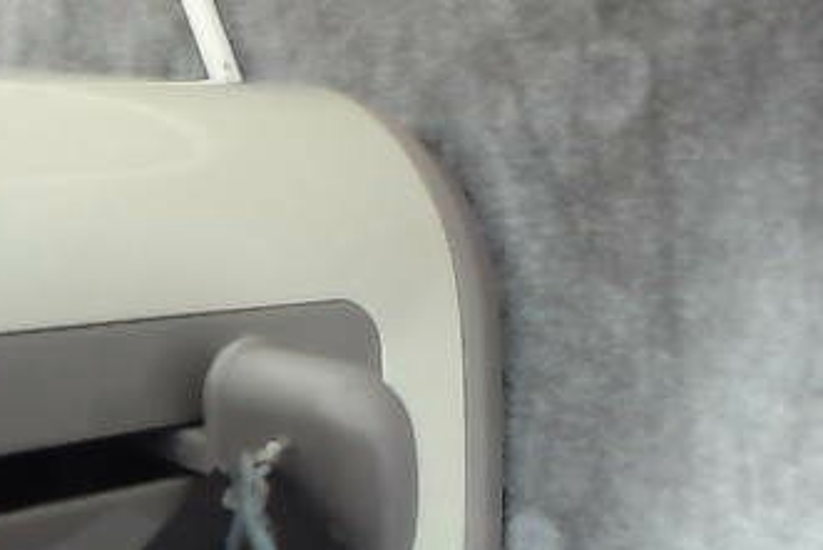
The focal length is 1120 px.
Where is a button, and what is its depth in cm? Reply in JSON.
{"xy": [309, 414], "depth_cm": 13.5}
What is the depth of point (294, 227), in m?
0.160
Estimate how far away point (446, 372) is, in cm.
17.2
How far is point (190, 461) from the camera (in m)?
0.146
